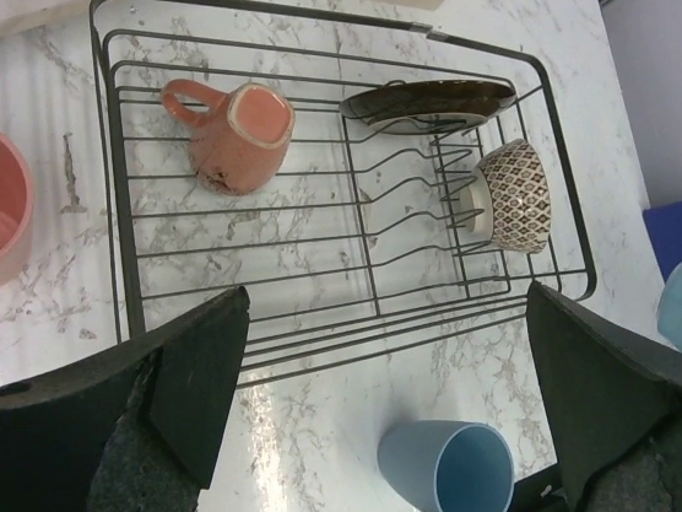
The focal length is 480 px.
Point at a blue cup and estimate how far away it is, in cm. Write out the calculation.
Pixel: (452, 467)
Edge pixels: (383, 475), (513, 475)
Size in pixels = 513 - 383 = 130 px
Real size ~ 10.7 cm
Distance = focal length * real size / size in pixels = 480 * 10.7 / 130 = 39.5 cm
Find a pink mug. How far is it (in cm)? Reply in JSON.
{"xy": [242, 135], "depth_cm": 31.2}
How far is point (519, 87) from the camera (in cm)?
64.4
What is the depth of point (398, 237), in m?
0.491
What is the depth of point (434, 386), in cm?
47.7
